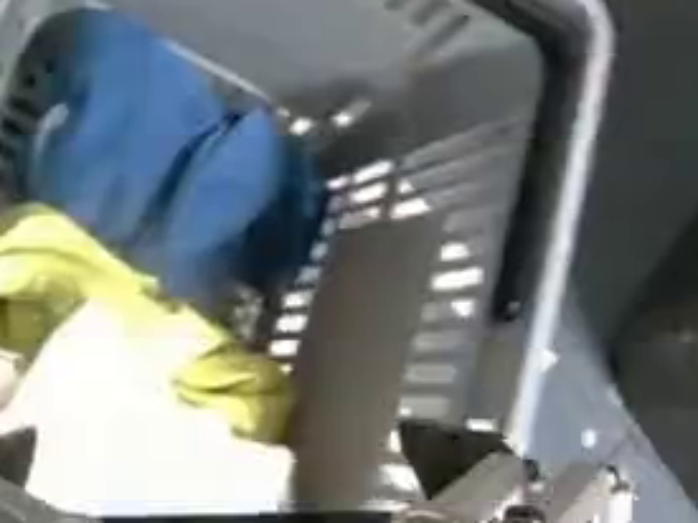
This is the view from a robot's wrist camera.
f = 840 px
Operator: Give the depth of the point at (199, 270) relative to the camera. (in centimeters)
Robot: 49.1 cm.
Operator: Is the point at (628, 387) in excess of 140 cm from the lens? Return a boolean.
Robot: False
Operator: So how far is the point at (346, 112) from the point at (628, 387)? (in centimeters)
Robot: 31.9 cm.
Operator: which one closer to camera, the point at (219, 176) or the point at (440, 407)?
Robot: The point at (440, 407).
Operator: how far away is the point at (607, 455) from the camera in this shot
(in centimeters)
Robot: 66.6 cm.
